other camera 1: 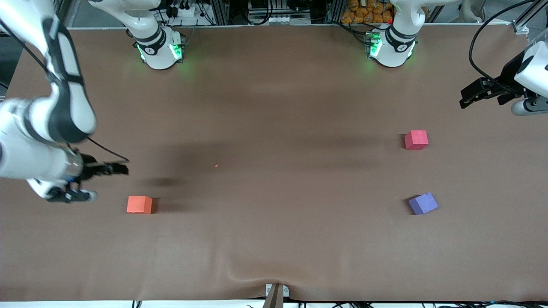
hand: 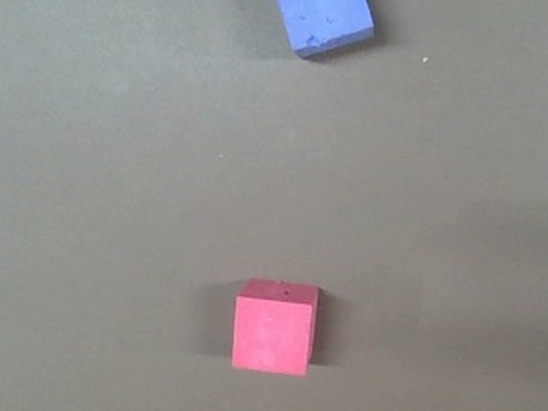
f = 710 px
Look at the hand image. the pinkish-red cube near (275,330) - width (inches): 2.6
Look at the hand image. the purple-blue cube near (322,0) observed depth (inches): 19.6
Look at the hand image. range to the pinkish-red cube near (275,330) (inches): 21.7
